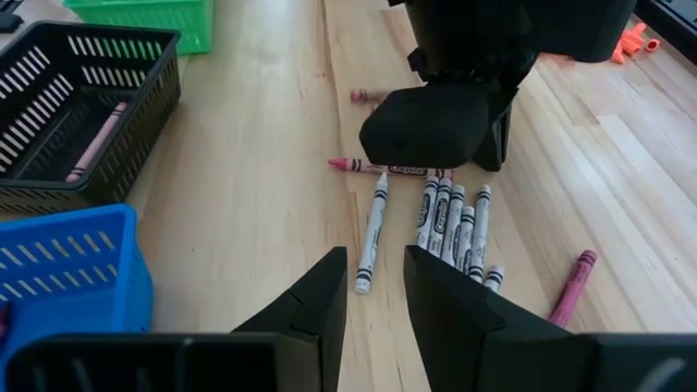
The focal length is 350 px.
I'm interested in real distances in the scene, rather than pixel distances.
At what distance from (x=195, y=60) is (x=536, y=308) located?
1.141ft

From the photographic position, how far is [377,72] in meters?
0.338

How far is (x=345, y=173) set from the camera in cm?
26.2

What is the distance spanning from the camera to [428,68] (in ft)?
0.709

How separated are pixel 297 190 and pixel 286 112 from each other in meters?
0.083

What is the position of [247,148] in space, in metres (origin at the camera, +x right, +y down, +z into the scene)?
(-0.075, -0.038, 0.272)

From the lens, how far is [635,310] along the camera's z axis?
0.685 feet

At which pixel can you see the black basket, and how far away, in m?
[65, 103], 0.283 m

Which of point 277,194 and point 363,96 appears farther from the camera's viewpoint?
point 363,96

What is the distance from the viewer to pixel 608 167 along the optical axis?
279mm

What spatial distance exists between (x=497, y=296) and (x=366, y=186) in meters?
0.186

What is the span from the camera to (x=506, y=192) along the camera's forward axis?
0.258m

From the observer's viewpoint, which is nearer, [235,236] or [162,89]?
[235,236]

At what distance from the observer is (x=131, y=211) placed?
0.547ft

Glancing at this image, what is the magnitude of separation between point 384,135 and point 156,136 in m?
0.183

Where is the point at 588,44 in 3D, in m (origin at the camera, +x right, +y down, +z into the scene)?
(0.118, -0.075, 0.171)

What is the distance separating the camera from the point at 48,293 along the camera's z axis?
19.1 centimetres

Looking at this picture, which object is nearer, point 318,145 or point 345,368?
point 345,368
